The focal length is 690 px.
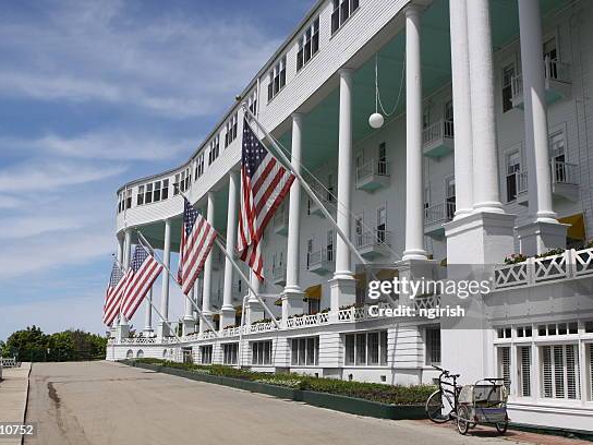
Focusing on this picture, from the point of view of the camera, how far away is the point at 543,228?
19.2 m

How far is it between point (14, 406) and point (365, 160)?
84.3ft

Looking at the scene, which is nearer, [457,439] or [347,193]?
[457,439]

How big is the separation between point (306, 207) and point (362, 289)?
12454mm

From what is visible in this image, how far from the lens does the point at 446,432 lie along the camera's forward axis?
15.4 meters

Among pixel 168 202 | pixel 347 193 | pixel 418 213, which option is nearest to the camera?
pixel 418 213

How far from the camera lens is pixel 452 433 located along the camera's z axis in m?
15.2

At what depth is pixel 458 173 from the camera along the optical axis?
793 inches

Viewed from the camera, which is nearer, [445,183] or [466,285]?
[466,285]

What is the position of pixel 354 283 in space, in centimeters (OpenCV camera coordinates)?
(255, 265, 3010)

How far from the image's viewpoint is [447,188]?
33199 mm

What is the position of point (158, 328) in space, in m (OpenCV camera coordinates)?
(-14.44, 11.13, 72.04)

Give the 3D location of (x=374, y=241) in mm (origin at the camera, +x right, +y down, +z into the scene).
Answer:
(4296, 1052, 37944)

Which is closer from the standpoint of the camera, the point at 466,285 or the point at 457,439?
the point at 457,439

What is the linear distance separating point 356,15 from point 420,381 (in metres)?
16.9

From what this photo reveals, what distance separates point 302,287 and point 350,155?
62.7 ft

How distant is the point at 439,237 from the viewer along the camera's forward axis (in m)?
33.1

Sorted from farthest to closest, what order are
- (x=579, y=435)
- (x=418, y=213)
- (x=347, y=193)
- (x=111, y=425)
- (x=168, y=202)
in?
(x=168, y=202) → (x=347, y=193) → (x=418, y=213) → (x=111, y=425) → (x=579, y=435)

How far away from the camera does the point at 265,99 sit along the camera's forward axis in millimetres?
44403

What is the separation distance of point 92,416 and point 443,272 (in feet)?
57.1

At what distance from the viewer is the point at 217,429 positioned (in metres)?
15.7

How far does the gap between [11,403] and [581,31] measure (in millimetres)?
24022

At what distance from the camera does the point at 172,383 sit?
3387 cm
